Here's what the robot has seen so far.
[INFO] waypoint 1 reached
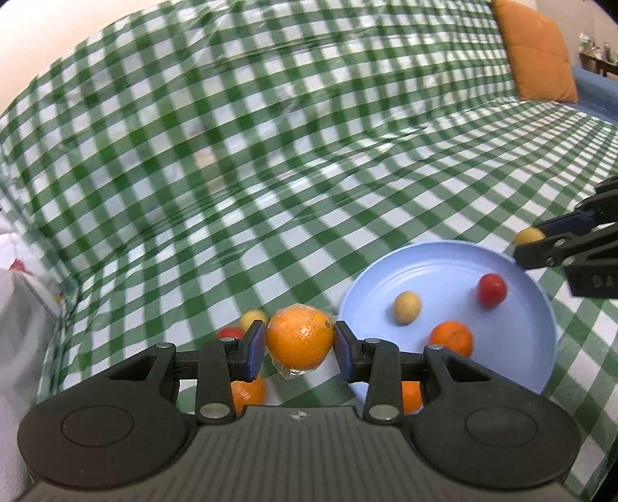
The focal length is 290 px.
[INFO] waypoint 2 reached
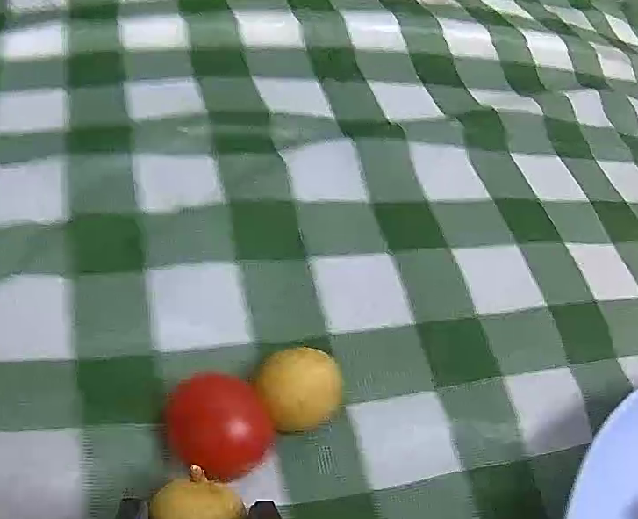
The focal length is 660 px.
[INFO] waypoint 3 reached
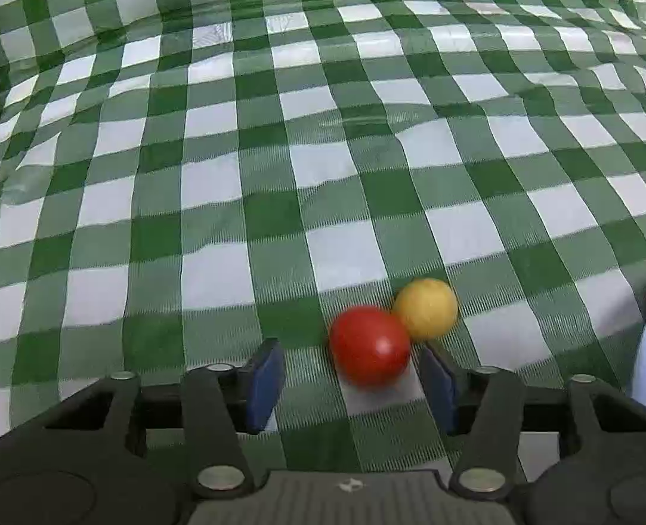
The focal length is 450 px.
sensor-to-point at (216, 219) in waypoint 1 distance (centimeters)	47
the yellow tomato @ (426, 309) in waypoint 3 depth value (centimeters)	18
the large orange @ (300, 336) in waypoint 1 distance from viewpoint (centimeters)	15
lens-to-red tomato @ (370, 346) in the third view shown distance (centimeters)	17
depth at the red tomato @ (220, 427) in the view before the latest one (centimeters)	18
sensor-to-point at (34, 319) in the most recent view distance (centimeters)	19
